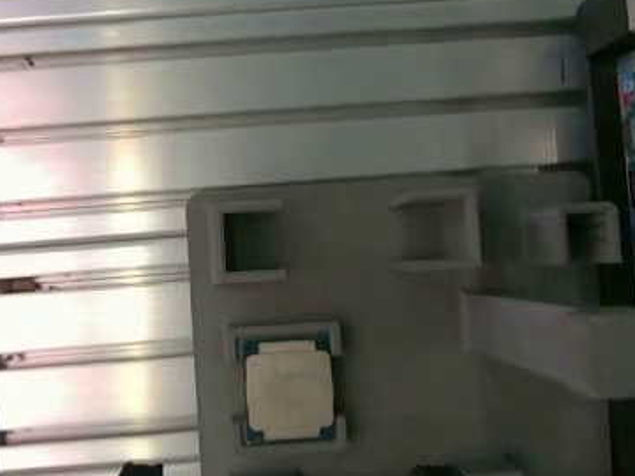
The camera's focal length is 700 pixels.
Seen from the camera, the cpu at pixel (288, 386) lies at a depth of 35.1 cm.
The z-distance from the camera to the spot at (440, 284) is 37.7 cm.
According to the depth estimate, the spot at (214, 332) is 36.1 cm from the camera.
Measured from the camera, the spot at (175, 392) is 36.3 cm away.
